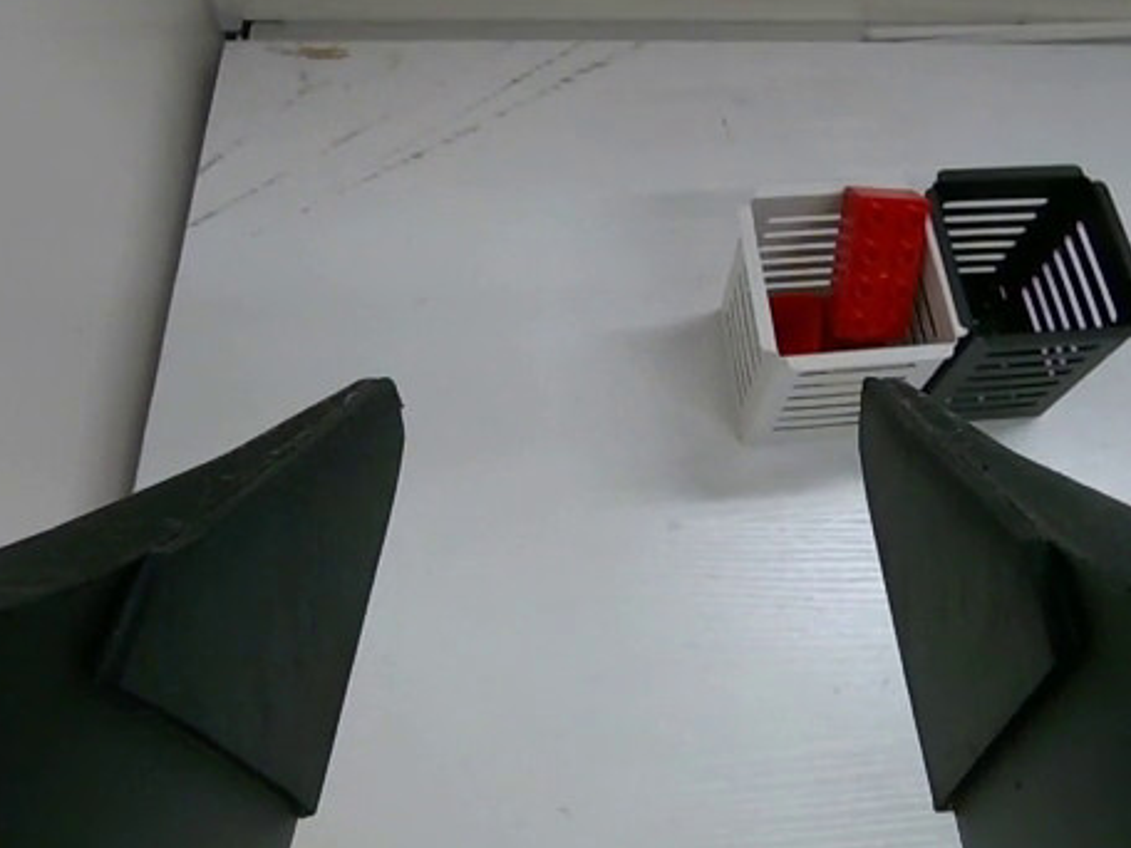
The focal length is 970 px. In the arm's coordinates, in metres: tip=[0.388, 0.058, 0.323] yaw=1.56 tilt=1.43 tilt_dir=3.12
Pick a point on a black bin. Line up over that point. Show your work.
Black bin: at (1033, 291)
Going straight down, the gripper lands at: (602, 703)
Gap right in the image ≈ 0.213 m
Gap up in the image ≈ 0.189 m
Image right, in the arm's axes = (cos(yaw), sin(yaw)) = (cos(1.56), sin(1.56)) = (0.011, 1.000)
Image up, in the arm's axes = (-sin(yaw), cos(yaw)) = (-1.000, 0.011)
Move = gap right * image right + gap up * image up = 0.213 * (0.011, 1.000) + 0.189 * (-1.000, 0.011) = (-0.187, 0.215) m
Goal = tip + move = (0.388, 0.058) + (-0.187, 0.215) = (0.201, 0.273) m
Distance to move = sqrt((-0.187)^2 + 0.215^2) = 0.285 m
Lined up already (within 0.02 m)? 0.285 >= 0.02, so no
